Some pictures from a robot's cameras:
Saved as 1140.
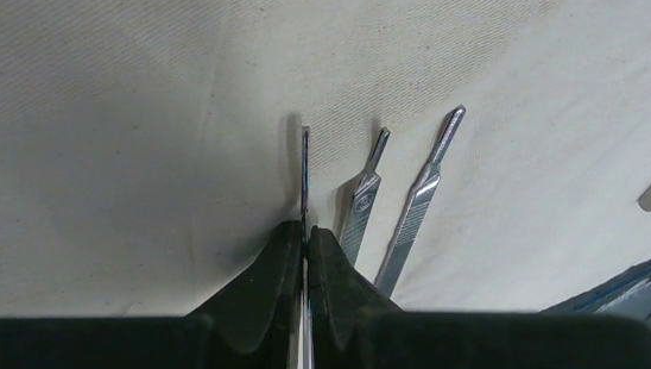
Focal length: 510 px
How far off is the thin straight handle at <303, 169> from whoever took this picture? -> I'd say 12.5 cm.
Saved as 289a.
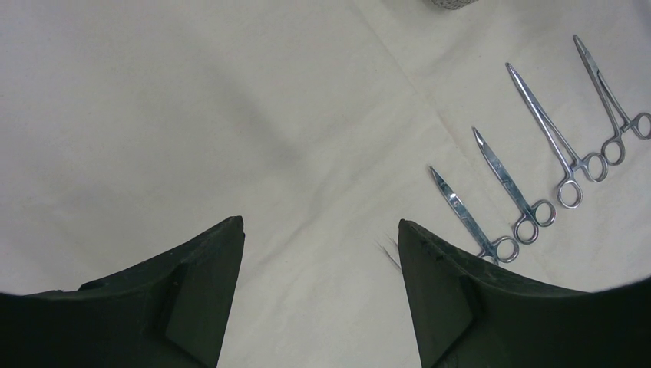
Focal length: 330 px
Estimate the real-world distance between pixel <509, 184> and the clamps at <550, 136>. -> About 6.2 cm, straight-line.
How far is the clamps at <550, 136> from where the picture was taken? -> Around 32.3 cm.
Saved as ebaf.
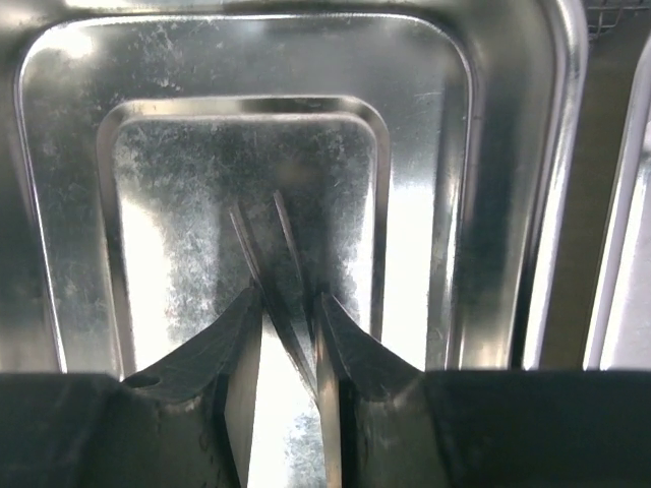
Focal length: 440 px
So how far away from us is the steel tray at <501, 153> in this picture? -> Close to 13.2 cm.
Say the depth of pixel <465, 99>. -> Approximately 13.4 cm.
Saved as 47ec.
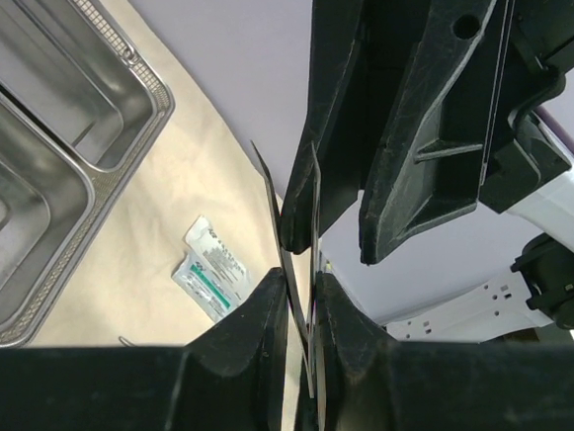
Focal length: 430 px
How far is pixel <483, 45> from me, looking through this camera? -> Maybe 14.9 cm.
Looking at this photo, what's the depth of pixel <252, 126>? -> It's 74.1 cm away.
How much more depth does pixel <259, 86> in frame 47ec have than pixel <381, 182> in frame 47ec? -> Approximately 59.0 cm.
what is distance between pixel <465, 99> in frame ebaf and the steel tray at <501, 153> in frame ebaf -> approx 1.9 cm
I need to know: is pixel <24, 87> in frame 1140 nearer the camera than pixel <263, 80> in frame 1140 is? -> Yes.
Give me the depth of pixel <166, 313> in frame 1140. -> Pixel <166, 313> in frame 1140 sits about 14.5 cm away.
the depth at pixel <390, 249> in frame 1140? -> It's 18.8 cm away.
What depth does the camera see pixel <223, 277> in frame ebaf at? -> I'd say 14.9 cm.
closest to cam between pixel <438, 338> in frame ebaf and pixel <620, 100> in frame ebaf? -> Going with pixel <620, 100> in frame ebaf.
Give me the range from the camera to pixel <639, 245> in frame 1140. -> Its depth is about 39.9 cm.
